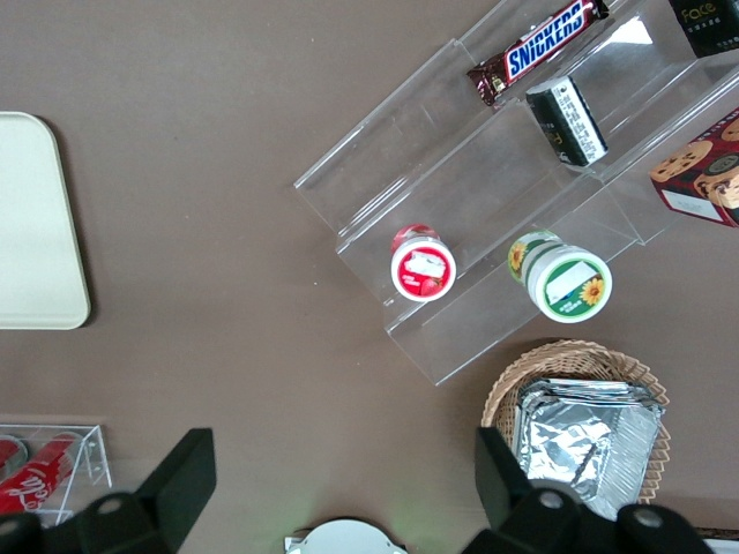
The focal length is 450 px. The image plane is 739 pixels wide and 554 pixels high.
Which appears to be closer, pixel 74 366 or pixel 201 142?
pixel 201 142

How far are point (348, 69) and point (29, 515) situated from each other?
18.98 inches

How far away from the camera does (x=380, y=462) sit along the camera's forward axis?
64.2 centimetres

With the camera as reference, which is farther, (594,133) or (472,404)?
(472,404)

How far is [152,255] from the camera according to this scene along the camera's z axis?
1.813 ft

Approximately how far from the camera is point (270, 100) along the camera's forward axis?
1.627 feet

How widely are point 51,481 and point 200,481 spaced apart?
1.907ft

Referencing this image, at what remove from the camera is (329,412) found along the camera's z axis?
0.62m

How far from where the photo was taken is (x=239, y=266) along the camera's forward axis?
0.56 m

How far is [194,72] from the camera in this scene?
0.49 metres

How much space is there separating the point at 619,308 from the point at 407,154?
335 millimetres

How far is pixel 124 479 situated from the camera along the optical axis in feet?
2.15

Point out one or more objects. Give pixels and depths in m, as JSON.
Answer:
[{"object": "green gum", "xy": [566, 278], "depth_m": 0.313}, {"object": "red-lidded gum bottle", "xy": [424, 263], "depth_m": 0.375}, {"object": "cream tray", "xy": [35, 221], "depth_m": 0.539}]

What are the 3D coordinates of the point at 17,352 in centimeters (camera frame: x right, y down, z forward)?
(-48.3, 10.2, 59.6)

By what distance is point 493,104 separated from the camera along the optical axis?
1.601 ft

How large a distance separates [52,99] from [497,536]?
2.041ft

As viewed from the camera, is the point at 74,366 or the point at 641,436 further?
the point at 74,366

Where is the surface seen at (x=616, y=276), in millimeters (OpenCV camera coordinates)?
(301, -2, 553)
